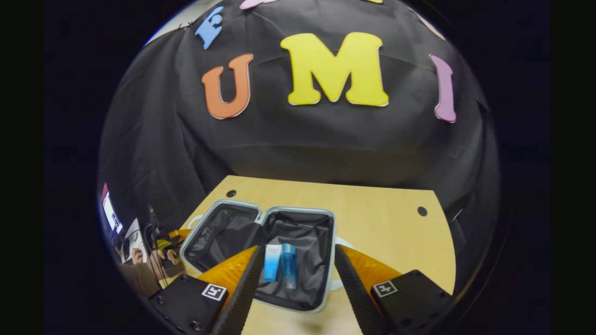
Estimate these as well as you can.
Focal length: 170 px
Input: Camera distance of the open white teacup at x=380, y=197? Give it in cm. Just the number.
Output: not in the image
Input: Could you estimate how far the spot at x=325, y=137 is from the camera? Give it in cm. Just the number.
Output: 61.9
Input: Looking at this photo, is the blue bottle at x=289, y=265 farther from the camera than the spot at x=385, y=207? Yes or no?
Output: no
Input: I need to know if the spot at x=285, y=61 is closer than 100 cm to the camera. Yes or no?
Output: yes
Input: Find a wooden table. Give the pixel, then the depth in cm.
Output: x=381, y=223, 47.9 cm
